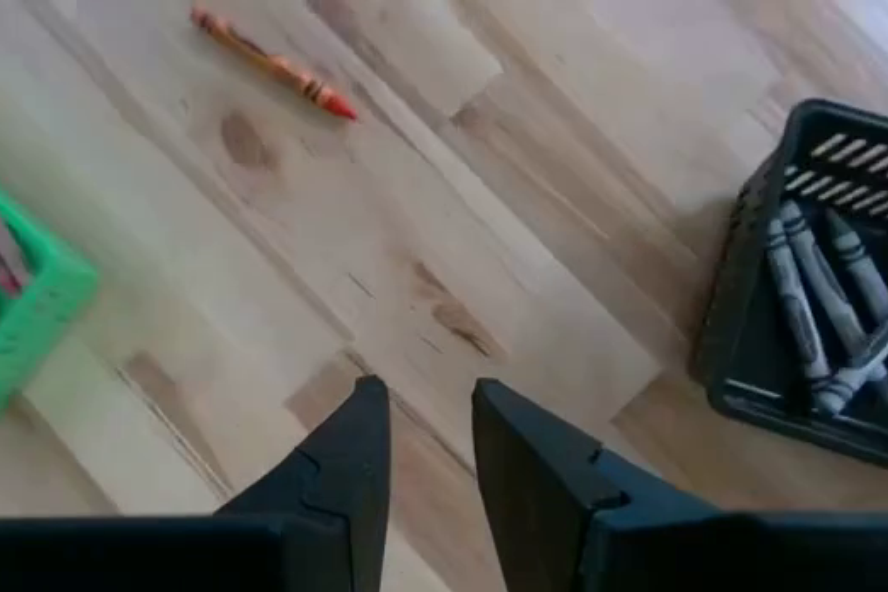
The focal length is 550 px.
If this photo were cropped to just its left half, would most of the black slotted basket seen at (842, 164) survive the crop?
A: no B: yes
A
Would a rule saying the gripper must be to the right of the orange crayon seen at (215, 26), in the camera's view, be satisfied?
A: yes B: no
A
